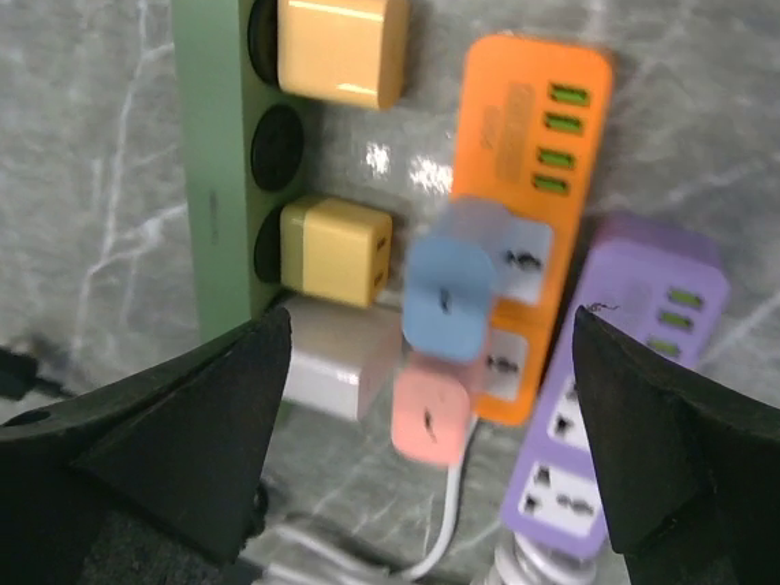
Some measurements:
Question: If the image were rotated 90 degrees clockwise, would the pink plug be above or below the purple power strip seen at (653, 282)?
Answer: above

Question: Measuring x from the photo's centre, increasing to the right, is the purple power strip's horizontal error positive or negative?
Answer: positive

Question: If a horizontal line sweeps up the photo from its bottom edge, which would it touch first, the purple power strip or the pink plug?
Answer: the pink plug

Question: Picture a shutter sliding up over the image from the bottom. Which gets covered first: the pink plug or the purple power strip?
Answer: the pink plug

